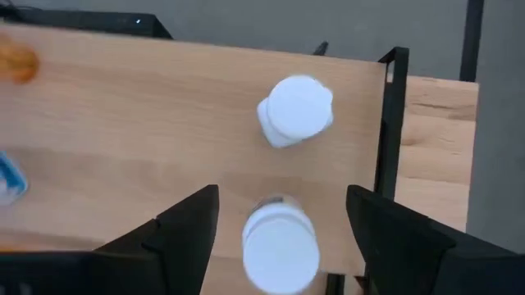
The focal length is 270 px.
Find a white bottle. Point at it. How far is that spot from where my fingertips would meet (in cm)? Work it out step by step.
Where the fingertips would meet: at (286, 194), depth ≈ 10.9 cm
White bottle: at (294, 111), depth ≈ 15.9 cm
Ahead = object depth - fingertip depth = 15.9 - 10.9 = 5.0 cm
Right of the fingertips ≈ 1.0 cm
Down from the fingertips ≈ -4.2 cm
Total distance = sqrt(ahead^2 + right^2 + down^2) = sqrt(5.0^2 + 1.0^2 + (-4.2)^2) = 6.6 cm
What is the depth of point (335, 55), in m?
1.248
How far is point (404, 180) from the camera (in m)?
0.382
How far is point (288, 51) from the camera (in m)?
1.253
